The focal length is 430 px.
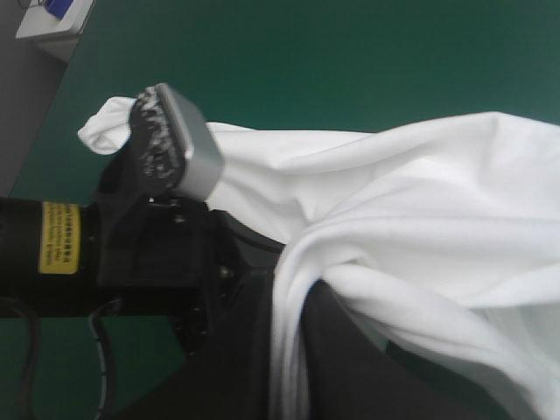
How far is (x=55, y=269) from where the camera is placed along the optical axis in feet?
0.66

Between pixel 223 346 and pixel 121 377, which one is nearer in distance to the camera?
pixel 223 346

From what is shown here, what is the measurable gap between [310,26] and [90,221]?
0.912 feet

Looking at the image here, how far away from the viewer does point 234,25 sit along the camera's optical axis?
1.564ft

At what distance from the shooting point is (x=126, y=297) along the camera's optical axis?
21.2cm

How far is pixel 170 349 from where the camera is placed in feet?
1.21

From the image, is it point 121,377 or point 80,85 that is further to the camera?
point 80,85

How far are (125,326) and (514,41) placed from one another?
394 mm

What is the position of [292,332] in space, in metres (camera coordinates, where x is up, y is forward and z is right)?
(-0.031, 0.096, 0.003)

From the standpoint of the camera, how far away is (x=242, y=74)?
438mm

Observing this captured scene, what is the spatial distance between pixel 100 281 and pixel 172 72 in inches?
14.64

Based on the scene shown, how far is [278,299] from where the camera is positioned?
9.9cm

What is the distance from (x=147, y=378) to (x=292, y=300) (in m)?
0.33

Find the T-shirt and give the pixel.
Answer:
(420, 201)

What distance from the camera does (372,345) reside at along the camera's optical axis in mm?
82

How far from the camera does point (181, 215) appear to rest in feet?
0.68

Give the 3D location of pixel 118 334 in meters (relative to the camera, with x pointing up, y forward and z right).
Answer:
(-0.138, 0.414, -0.153)

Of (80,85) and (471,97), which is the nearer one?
(471,97)
